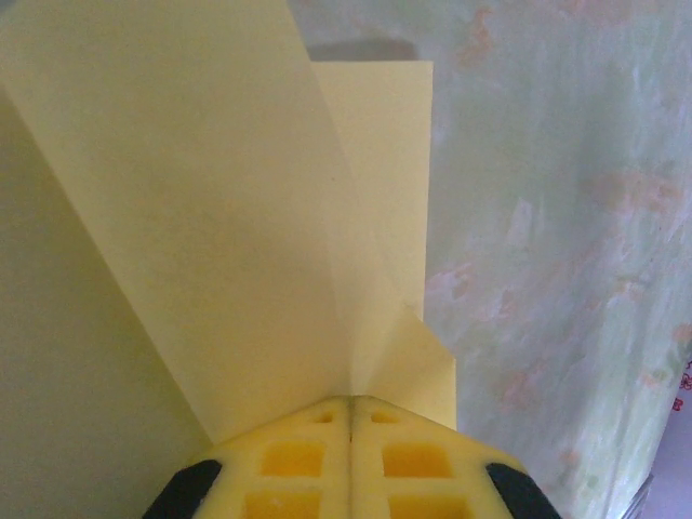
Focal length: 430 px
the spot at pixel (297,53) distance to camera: 0.06 m
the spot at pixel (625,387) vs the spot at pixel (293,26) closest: the spot at pixel (293,26)
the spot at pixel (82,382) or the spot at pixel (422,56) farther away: the spot at pixel (422,56)
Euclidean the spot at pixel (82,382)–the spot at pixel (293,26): 0.06 m
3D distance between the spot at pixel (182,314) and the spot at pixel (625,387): 0.33 m
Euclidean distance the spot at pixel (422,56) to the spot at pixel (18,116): 0.07 m
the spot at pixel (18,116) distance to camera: 0.05 m
